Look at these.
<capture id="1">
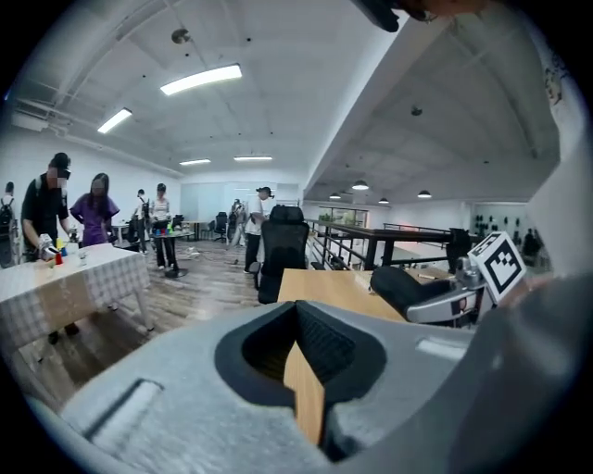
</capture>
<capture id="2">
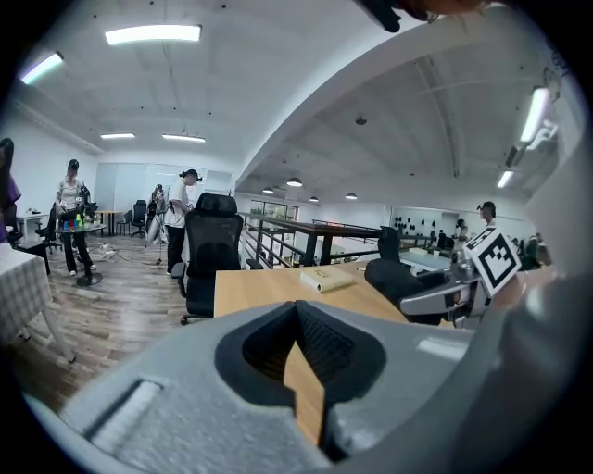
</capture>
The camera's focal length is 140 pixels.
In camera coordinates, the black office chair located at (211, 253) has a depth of 1.1 meters.
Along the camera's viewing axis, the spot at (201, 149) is 4.1 meters out.
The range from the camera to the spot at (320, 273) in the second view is 0.6 meters.
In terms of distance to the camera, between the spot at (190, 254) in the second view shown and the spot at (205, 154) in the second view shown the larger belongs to the spot at (205, 154) in the second view shown.
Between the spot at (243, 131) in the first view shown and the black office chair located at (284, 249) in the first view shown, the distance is 4.4 meters.
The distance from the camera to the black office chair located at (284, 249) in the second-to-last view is 1.5 meters.
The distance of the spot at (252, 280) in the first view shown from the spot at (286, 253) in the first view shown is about 1.2 meters.
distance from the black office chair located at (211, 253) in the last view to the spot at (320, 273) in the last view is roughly 1.0 meters
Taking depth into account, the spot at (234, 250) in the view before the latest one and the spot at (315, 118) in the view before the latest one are 4.5 meters apart.
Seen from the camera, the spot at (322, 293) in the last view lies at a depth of 0.5 meters.
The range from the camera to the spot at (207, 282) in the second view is 1.0 meters.
